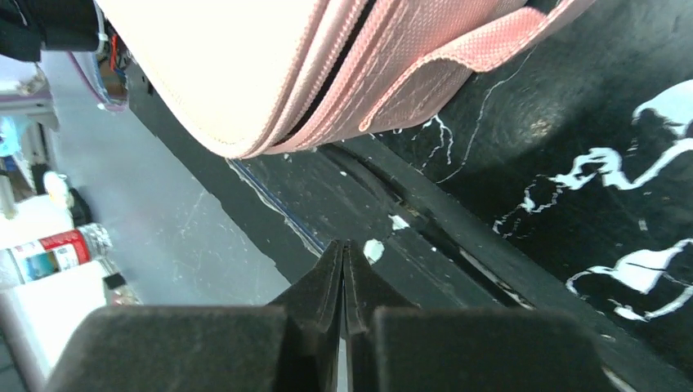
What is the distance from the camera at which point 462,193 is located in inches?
6.80

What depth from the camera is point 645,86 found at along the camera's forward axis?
11.9 cm

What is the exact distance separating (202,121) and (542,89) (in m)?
0.128

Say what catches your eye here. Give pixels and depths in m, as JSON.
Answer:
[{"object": "pink strap", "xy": [490, 49], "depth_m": 0.096}]

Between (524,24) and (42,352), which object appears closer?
(524,24)

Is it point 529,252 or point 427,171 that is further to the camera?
point 427,171

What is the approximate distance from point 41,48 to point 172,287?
12.11 inches

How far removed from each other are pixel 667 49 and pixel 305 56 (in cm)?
11.7

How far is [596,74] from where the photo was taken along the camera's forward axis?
4.97 inches

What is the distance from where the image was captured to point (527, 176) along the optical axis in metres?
0.151

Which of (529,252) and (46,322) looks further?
(46,322)

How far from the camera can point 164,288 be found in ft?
1.653

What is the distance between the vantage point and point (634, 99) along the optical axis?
0.398ft

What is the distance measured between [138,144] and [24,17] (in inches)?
5.76

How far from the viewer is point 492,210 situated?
165 mm

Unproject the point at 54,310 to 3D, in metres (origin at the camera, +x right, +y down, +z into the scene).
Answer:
(-0.956, 0.363, 1.143)

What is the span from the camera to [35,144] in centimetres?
75.3

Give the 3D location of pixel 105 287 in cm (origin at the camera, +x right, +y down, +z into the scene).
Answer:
(-43.9, 16.1, 63.8)
